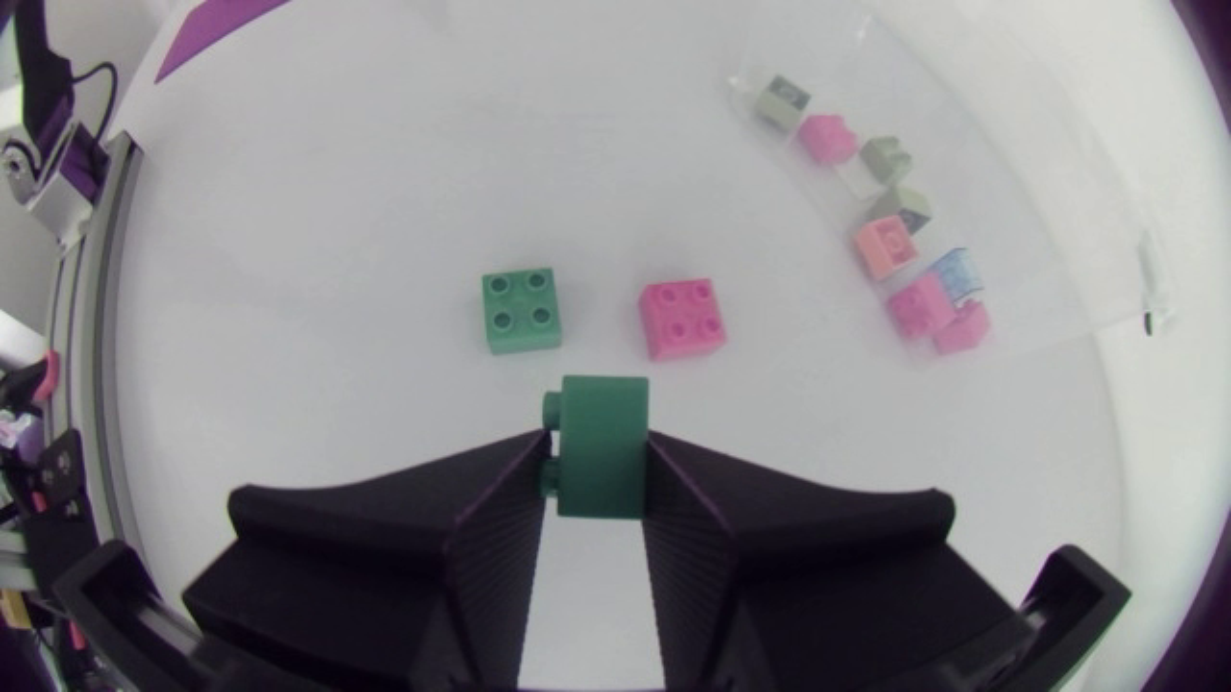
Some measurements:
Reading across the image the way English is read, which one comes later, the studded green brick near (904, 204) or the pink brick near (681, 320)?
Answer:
the studded green brick
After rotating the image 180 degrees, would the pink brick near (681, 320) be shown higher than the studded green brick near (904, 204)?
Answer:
yes
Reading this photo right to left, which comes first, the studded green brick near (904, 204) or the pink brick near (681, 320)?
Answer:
the studded green brick
